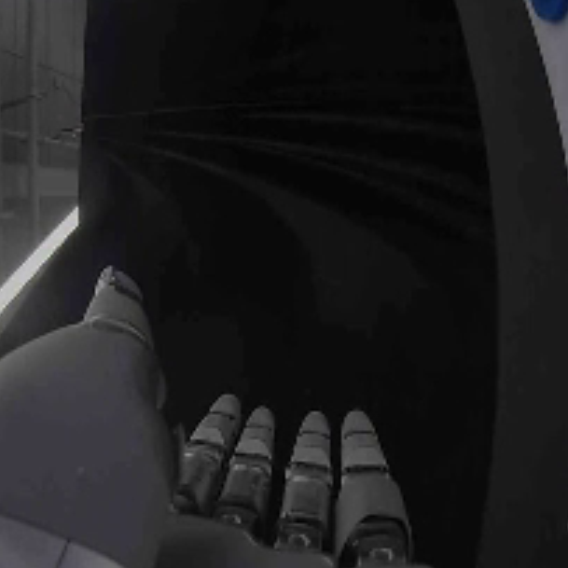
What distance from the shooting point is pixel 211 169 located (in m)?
1.059

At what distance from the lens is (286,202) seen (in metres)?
0.985

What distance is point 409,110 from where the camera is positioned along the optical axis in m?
0.973

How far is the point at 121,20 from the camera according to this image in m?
1.204

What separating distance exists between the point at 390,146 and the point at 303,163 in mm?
226

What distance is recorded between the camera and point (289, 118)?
103.7cm

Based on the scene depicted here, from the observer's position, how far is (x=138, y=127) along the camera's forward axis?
3.786 feet

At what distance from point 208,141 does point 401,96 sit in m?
0.544

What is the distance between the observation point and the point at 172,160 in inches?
43.29

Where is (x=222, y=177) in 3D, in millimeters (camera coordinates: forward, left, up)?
(1045, 162, 234)

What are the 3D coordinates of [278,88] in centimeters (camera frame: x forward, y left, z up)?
(105.4, -0.4, 43.6)

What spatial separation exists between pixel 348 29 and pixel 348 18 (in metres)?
0.029

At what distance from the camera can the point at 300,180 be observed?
994 mm

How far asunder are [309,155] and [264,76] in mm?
243

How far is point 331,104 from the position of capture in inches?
39.97

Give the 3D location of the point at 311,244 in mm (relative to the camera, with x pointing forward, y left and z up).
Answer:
(942, -68, 74)

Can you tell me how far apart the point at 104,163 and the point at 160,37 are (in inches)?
15.84
